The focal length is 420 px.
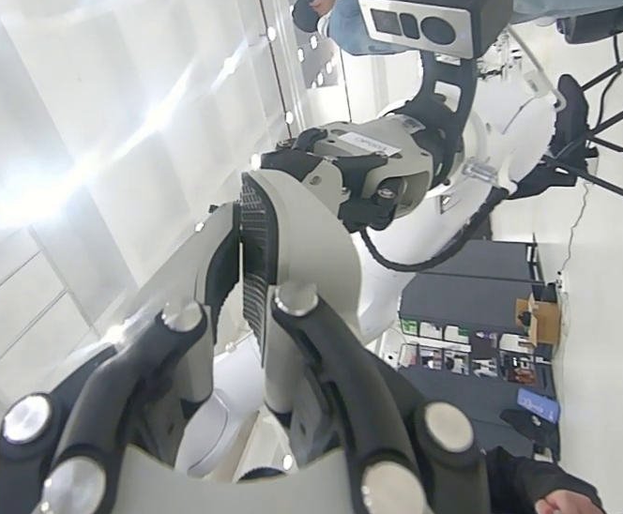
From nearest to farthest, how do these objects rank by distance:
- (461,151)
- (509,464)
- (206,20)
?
(461,151), (509,464), (206,20)

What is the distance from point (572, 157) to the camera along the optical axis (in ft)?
7.621

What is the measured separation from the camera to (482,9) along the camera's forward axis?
0.181 metres

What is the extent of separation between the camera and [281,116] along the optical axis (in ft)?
20.783

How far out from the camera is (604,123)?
86.85 inches

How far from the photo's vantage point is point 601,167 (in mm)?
3105

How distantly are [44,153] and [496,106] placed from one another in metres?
3.600

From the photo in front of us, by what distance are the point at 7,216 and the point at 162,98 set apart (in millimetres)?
1980

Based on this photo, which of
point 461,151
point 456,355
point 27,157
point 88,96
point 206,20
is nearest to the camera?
point 461,151

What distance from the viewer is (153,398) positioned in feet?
0.254

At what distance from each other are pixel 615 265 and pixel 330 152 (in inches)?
132.10

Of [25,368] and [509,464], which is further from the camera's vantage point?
[25,368]

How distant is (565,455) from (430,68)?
5045mm

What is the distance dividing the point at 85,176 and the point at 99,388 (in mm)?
3858

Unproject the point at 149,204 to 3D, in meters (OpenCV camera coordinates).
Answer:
(-1.675, -0.543, 4.044)

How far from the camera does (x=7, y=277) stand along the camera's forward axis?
9.357 feet

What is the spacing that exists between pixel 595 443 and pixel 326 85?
5.296 meters

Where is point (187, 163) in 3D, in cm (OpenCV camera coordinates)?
(-142.3, -106.7, 447.2)

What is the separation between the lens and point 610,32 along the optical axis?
2.461m

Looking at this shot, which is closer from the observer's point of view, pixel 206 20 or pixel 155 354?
pixel 155 354

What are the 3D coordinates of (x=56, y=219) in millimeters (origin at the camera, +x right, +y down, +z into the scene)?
(-2186, -321, 3234)

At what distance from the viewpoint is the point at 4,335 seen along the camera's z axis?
9.630 ft

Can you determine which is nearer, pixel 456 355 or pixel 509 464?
pixel 509 464
